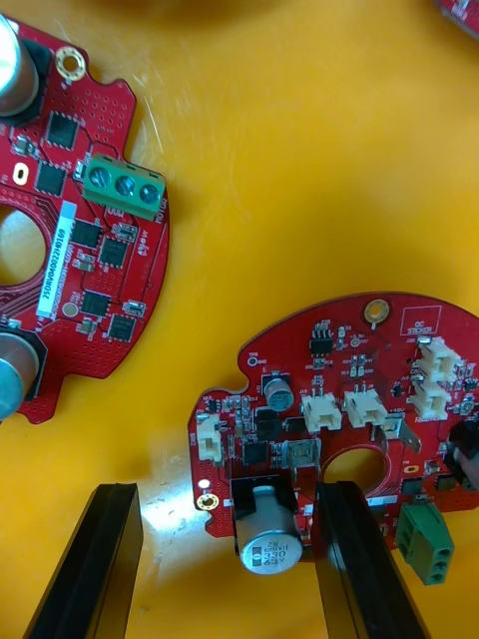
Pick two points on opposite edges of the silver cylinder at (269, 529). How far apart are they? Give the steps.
Real size ≈ 1.5 cm
Opposite edges: (236, 535), (294, 525)
Size in the image = √((294 − 236)² + (535 − 525)²) = 59 px
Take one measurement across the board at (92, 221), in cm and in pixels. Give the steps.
Real size ≈ 3.0 cm
Opposite edges: (34, 221), (168, 221)
Size in the image = 168 − 34 = 134 px
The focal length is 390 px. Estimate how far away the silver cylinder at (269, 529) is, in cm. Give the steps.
Distance from the camera = focal length × real size / size in the image = 390 × 1.5 / 59 = 9.9 cm
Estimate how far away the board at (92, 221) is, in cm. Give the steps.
Distance from the camera = focal length × real size / size in the image = 390 × 3.0 / 134 = 8.7 cm
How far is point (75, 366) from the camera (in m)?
0.10
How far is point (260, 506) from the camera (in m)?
0.10
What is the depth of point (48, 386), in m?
0.10
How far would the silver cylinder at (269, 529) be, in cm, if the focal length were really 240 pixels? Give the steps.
Distance from the camera = focal length × real size / size in the image = 240 × 1.5 / 59 = 6.1 cm
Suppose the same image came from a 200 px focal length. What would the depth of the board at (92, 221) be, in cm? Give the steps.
Distance from the camera = focal length × real size / size in the image = 200 × 3.0 / 134 = 4.5 cm
